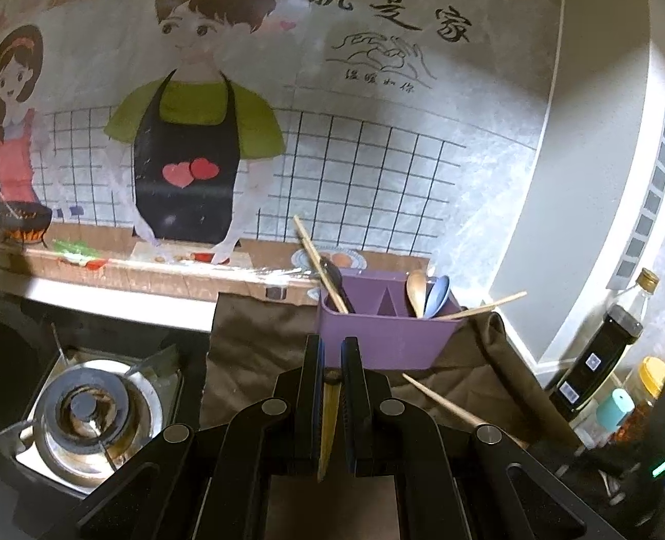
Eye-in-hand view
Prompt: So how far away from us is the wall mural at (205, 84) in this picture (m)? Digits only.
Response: 0.336

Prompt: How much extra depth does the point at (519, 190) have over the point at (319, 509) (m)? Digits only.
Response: 0.213

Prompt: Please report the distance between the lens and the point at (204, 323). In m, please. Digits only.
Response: 0.448

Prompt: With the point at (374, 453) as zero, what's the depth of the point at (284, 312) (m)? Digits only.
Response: 0.415

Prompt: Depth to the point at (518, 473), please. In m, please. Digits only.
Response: 0.053

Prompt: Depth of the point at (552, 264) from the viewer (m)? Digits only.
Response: 0.400

